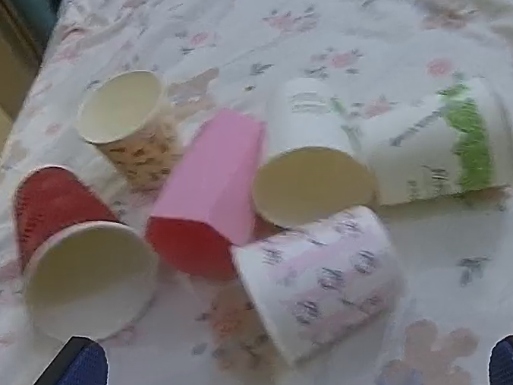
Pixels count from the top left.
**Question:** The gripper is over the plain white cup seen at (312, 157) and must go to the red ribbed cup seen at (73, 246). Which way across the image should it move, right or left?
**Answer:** left

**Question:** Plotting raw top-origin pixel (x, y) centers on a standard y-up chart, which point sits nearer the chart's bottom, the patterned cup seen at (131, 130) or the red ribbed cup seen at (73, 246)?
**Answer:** the patterned cup

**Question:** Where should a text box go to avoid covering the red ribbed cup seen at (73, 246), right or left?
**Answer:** right

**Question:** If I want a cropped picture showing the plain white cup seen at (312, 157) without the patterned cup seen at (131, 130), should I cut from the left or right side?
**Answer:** left

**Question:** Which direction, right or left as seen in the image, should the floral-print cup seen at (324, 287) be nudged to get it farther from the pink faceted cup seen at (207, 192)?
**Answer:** right

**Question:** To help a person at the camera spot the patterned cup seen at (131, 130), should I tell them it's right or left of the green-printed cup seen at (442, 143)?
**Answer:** left

